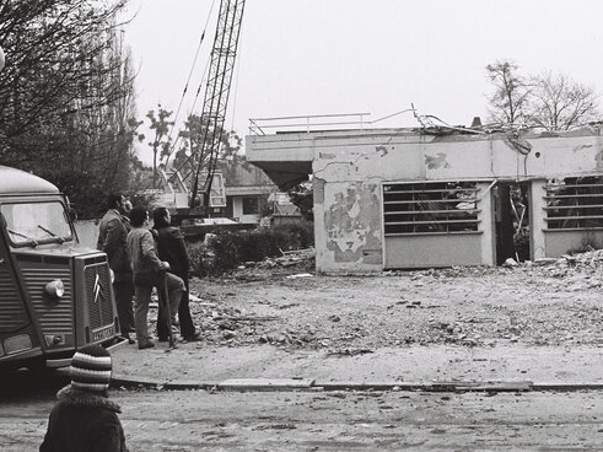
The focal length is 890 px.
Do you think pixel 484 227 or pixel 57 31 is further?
pixel 484 227

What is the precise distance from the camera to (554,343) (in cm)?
1315

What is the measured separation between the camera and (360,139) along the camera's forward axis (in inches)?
1173

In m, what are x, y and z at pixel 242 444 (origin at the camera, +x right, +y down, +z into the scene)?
(-0.52, 1.94, 8.01)

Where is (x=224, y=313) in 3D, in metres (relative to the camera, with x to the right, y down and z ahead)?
(-1.43, 1.62, 16.64)

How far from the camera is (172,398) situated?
34.1ft

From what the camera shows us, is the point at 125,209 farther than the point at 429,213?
No

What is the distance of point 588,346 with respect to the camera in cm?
1269

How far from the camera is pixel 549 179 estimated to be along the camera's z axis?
2902 centimetres

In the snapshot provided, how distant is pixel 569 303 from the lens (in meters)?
17.0

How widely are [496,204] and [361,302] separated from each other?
13138 mm

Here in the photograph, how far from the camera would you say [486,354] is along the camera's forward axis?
12423 mm

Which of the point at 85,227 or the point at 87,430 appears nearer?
the point at 87,430

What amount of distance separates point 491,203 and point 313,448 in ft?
73.9

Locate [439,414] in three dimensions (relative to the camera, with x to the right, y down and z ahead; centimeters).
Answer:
(138, 189, 896)

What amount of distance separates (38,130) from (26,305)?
518 inches

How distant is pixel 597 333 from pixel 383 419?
6215mm

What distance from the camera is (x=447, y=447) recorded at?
24.8 feet

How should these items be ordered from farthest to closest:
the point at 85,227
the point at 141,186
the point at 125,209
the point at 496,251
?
1. the point at 141,186
2. the point at 496,251
3. the point at 85,227
4. the point at 125,209

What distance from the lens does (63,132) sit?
24197mm

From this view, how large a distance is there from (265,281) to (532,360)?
14.2 m

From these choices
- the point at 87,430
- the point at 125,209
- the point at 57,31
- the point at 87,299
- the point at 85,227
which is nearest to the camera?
the point at 87,430

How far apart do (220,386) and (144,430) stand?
7.50 feet
